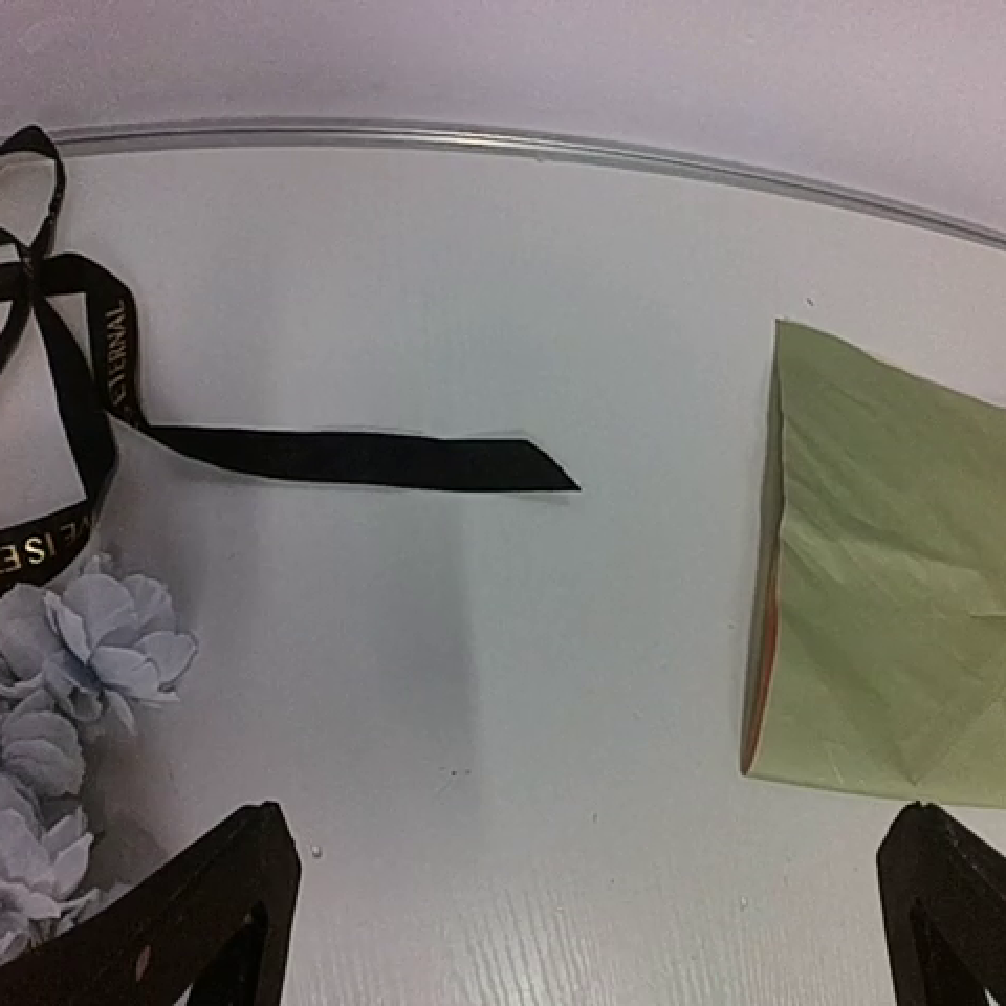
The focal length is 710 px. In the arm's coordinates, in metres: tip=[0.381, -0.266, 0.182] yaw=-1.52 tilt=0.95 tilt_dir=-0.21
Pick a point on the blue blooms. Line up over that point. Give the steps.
Blue blooms: pixel (49, 694)
Going straight down, the gripper lands at: (441, 826)
Offset right in the picture ≈ -0.149 m
Offset up in the picture ≈ 0.027 m
Picture right, in the arm's axes = (cos(yaw), sin(yaw)) = (cos(-1.52), sin(-1.52)) = (0.051, -0.999)
Picture up, in the arm's axes = (-sin(yaw), cos(yaw)) = (0.999, 0.051)
Move = offset right × picture right + offset up × picture up = -0.149 × (0.051, -0.999) + 0.027 × (0.999, 0.051) = (0.019, 0.150) m
Goal = tip + move = (0.381, -0.266) + (0.019, 0.150) = (0.400, -0.116) m
Distance to move = √(0.019² + 0.150²) = 0.151 m
Lined up before moving (within 0.02 m)? 0.151 ≥ 0.02, so no
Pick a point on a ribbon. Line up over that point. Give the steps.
Ribbon: pixel (344, 453)
Going straight down, the gripper lands at: (441, 826)
Offset right in the picture ≈ -0.053 m
Offset up in the picture ≈ 0.152 m
Picture right, in the arm's axes = (cos(yaw), sin(yaw)) = (cos(-1.52), sin(-1.52)) = (0.051, -0.999)
Picture up, in the arm's axes = (-sin(yaw), cos(yaw)) = (0.999, 0.051)
Move = offset right × picture right + offset up × picture up = -0.053 × (0.051, -0.999) + 0.152 × (0.999, 0.051) = (0.149, 0.061) m
Goal = tip + move = (0.381, -0.266) + (0.149, 0.061) = (0.530, -0.205) m
Distance to move = √(0.149² + 0.061²) = 0.161 m
Lined up before moving (within 0.02 m)? 0.161 ≥ 0.02, so no
